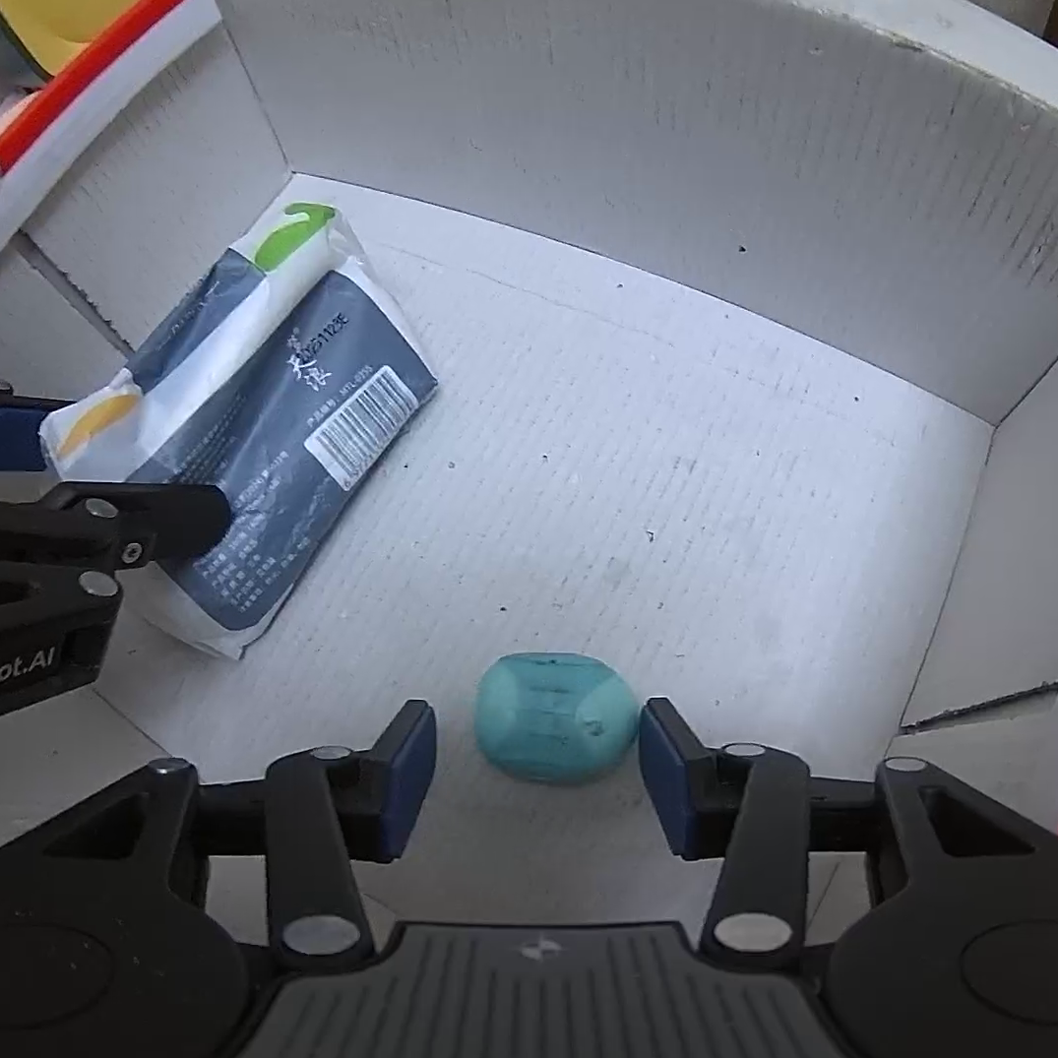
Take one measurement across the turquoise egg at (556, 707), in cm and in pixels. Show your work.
Real span ≈ 2.9 cm
Opposite edges: (552, 783), (560, 654)
Span in pixels = √((560 − 552)² + (783 − 654)²) = 129 px
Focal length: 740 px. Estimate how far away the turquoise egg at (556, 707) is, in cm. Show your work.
Distance = focal length × real span ÷ span in pixels = 740 × 2.9 ÷ 129 = 16.6 cm
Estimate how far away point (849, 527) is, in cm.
19.0
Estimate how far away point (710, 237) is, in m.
0.193
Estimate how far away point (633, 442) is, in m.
0.204
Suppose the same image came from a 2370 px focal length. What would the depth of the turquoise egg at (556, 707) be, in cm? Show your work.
Distance = focal length × real span ÷ span in pixels = 2370 × 2.9 ÷ 129 = 53.3 cm
